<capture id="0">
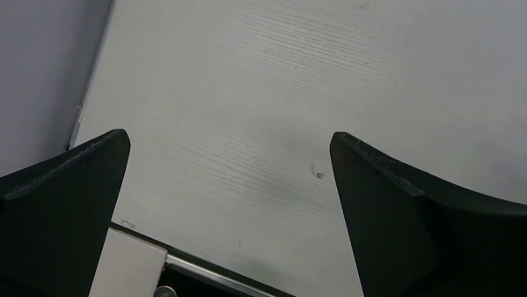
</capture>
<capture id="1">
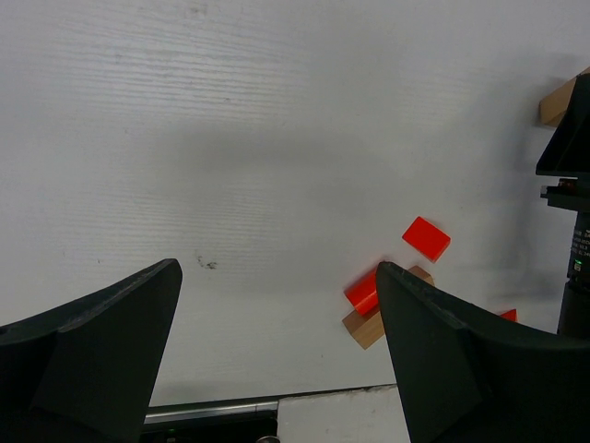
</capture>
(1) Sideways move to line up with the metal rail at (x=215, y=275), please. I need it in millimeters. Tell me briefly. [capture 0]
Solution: Just about 26 mm left.
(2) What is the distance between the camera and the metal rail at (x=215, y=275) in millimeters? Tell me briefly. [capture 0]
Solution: 394 mm or so.
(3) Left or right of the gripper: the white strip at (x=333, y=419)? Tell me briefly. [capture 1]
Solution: Right, I think.
